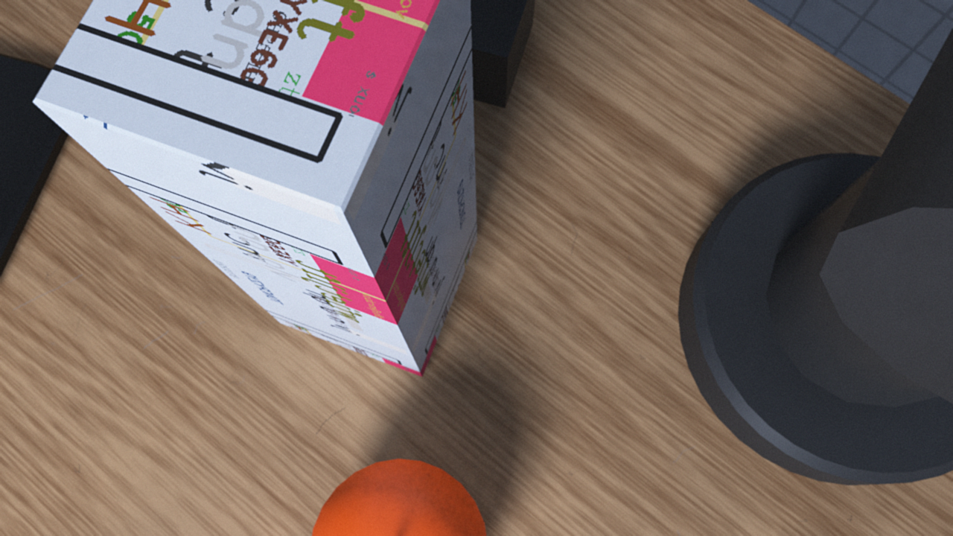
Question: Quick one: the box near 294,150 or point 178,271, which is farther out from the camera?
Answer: Point 178,271

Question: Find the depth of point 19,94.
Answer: About 390 millimeters

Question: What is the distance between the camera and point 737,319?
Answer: About 329 millimeters

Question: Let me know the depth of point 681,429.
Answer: About 351 millimeters

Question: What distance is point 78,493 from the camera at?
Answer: About 345 millimeters

